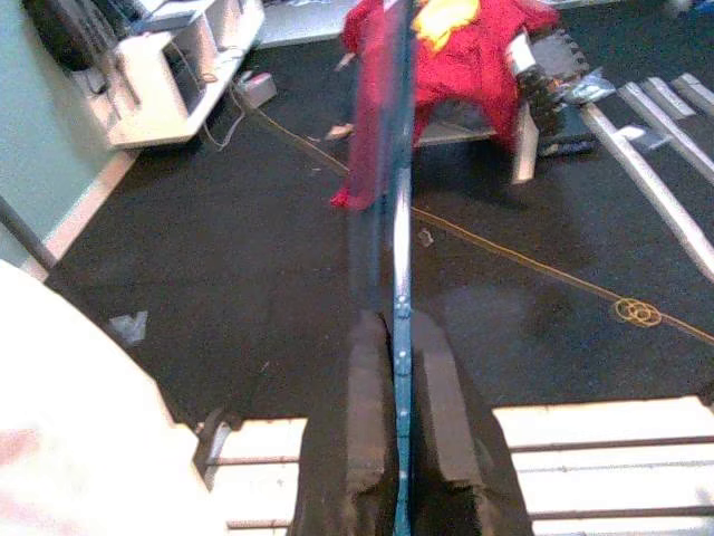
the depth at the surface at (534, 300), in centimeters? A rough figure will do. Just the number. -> 107
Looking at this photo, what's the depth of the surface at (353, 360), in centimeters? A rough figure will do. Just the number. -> 8
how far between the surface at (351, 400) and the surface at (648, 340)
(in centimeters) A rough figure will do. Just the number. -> 109
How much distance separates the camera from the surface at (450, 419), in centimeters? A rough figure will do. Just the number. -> 7
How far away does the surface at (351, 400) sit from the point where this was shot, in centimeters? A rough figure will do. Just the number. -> 7
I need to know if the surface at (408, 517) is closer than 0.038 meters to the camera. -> no
